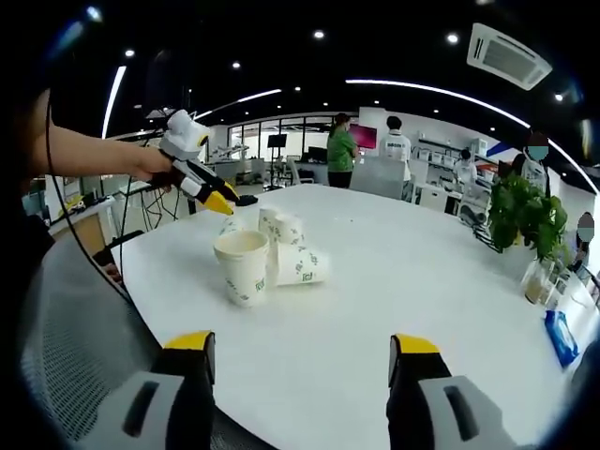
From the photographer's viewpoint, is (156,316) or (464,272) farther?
(464,272)

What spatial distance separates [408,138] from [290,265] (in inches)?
190.83

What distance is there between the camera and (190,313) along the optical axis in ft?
0.777

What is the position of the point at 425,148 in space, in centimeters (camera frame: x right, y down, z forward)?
(289.7, -212.6, 356.1)

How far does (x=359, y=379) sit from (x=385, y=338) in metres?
0.072

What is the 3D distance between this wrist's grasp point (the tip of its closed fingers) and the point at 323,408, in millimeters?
104

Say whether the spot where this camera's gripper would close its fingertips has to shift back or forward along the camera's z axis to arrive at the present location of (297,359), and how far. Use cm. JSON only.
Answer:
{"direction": "forward", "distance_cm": 6.3}

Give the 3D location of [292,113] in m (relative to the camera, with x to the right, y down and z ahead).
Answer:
(-0.189, -3.378, 4.520)

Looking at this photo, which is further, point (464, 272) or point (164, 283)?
point (464, 272)

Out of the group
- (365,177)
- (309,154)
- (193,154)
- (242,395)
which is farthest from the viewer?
(309,154)

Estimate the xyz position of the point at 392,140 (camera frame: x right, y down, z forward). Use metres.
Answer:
(1.098, -1.192, 1.957)

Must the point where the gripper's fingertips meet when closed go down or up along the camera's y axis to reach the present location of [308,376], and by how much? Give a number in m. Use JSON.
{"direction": "down", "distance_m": 0.086}

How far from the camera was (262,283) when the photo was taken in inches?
10.47

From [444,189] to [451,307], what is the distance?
9.685 ft

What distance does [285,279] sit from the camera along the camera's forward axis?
297 mm

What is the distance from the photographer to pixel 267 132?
4.785 metres

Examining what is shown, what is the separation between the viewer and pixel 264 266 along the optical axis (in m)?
0.258

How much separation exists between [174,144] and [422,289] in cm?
49.2

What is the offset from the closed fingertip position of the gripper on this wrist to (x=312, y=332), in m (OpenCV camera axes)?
(0.004, 0.060, 0.101)

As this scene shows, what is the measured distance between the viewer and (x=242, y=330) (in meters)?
0.223

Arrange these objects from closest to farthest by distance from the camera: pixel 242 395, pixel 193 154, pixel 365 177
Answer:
1. pixel 242 395
2. pixel 193 154
3. pixel 365 177

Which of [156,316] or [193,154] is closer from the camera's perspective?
[156,316]

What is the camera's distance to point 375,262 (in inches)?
15.55

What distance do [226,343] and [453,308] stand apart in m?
0.355

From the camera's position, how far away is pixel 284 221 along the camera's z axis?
1.165 feet

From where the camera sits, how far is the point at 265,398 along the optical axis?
0.469ft

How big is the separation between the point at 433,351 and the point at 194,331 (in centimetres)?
25.5
